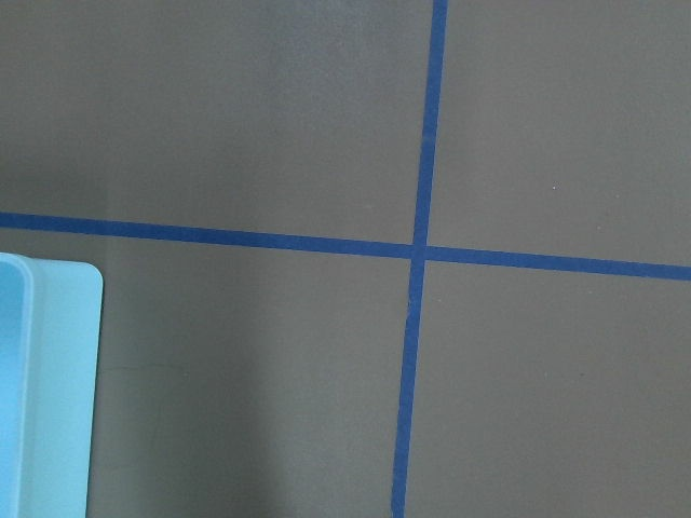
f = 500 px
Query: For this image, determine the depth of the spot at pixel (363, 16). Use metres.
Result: It's about 0.353 metres away.
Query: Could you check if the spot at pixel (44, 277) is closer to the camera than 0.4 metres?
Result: Yes.
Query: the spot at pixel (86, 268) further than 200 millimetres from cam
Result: Yes.
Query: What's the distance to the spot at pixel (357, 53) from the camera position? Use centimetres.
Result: Roughly 35.3 centimetres.
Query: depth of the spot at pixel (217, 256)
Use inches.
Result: Maybe 13.8 inches.
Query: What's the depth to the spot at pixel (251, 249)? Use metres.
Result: 0.351 metres or so.
